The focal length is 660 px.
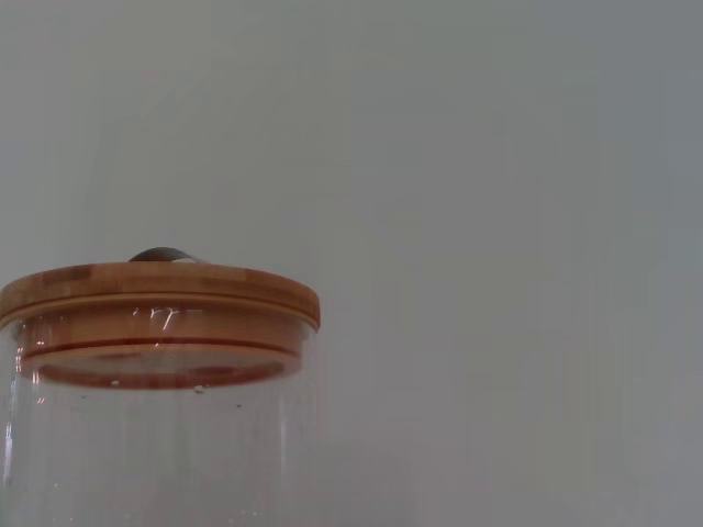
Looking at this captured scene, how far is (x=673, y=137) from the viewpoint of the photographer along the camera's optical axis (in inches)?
16.47

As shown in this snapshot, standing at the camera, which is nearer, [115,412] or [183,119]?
[115,412]

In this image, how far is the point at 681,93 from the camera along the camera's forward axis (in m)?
0.42

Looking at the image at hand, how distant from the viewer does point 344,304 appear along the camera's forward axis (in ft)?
1.47

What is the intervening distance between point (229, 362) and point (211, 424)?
0.175ft

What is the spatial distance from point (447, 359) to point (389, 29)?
235 millimetres

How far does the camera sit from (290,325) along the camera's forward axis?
305 millimetres

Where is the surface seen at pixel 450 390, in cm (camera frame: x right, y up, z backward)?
(5.8, -7.9, -42.2)

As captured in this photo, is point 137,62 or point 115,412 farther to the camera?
point 137,62

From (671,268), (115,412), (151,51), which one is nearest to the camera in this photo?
(115,412)

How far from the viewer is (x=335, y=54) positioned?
478 mm

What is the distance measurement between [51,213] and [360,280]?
10.05 inches

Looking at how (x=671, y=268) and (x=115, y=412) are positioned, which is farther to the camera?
(x=671, y=268)

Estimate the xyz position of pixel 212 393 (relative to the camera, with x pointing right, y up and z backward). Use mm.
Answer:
(-75, -65, -339)

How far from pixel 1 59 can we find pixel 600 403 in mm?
514

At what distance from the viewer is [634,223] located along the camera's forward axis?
0.41 meters

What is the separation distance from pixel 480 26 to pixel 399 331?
21.5cm

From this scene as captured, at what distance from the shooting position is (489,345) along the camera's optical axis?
421 millimetres

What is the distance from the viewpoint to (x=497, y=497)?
1.331 ft

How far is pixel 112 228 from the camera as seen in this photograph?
49.5 cm

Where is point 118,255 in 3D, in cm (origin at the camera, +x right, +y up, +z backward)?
(-17.6, 0.8, -49.0)

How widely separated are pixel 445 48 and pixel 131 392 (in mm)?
304

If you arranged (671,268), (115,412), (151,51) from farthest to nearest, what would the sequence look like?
1. (151,51)
2. (671,268)
3. (115,412)
